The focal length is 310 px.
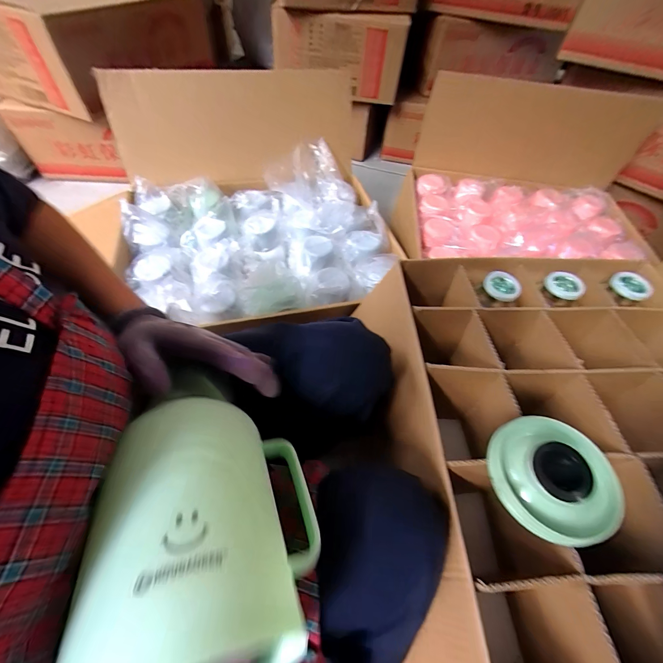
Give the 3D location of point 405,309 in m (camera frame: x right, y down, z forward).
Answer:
(0.115, -0.034, 0.486)

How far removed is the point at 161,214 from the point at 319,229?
414mm

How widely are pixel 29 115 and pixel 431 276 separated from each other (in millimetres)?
1482

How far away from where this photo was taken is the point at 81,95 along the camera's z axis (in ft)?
3.28

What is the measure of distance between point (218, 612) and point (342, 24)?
142.8 centimetres

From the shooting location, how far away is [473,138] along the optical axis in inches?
49.41

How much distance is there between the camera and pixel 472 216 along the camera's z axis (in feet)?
3.06

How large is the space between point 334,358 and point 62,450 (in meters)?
0.24

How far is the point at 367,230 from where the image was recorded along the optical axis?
84.2 centimetres

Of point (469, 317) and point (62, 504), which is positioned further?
point (469, 317)

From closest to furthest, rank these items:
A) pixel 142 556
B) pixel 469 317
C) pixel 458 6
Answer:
pixel 142 556 → pixel 469 317 → pixel 458 6

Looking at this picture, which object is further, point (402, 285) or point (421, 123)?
point (421, 123)

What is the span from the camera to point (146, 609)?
152 mm

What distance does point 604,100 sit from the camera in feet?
3.15

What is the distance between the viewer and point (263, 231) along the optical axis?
82.1 cm

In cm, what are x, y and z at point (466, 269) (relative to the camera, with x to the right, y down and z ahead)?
(25.5, -11.7, 59.0)

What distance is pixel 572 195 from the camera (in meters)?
1.03

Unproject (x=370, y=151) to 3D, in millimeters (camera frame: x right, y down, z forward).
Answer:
(187, -860, 1493)

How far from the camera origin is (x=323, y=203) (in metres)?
0.79

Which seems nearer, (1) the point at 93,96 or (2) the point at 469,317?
(2) the point at 469,317

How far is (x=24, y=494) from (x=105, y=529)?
46 millimetres

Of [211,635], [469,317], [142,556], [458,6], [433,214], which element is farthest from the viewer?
[458,6]

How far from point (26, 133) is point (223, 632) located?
5.371ft
